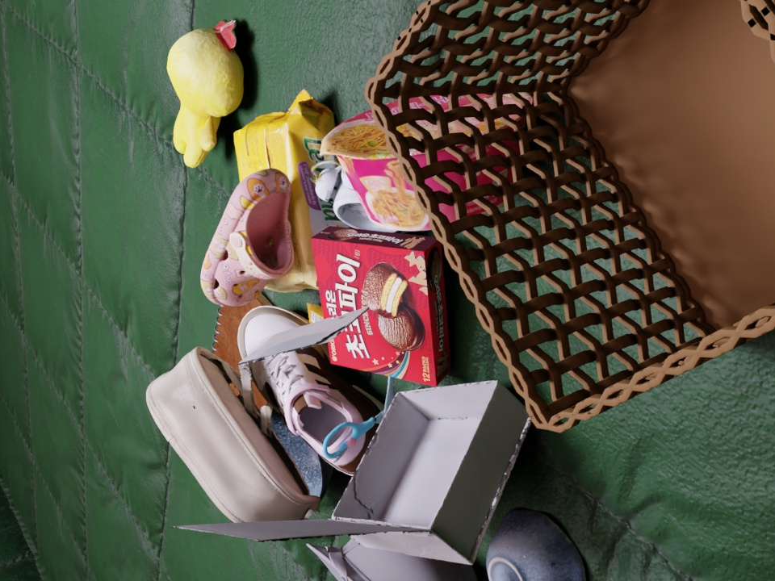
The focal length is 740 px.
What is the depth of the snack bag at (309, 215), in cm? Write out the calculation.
Edge pixels: (288, 108), (315, 290)
True size across the view ≈ 22.7 cm
Apparent size = √((315 - 288)² + (290 - 108)²) = 184 px
Depth = focal length · true size / apparent size = 740 · 22.7 / 184 = 91.3 cm
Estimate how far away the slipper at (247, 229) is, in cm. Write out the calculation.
Edge pixels: (281, 172), (222, 306)
True size across the view ≈ 16.8 cm
Apparent size = √((281 - 222)² + (306 - 172)²) = 146 px
Depth = focal length · true size / apparent size = 740 · 16.8 / 146 = 85.2 cm
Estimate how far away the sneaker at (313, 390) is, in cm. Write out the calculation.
Edge pixels: (248, 312), (362, 455)
True size across the view ≈ 22.3 cm
Apparent size = √((362 - 248)² + (455 - 312)²) = 183 px
Depth = focal length · true size / apparent size = 740 · 22.3 / 183 = 90.2 cm
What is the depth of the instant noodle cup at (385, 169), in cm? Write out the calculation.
Edge pixels: (348, 118), (473, 160)
True size across the view ≈ 11.4 cm
Apparent size = √((473 - 348)² + (160 - 118)²) = 132 px
Depth = focal length · true size / apparent size = 740 · 11.4 / 132 = 63.9 cm
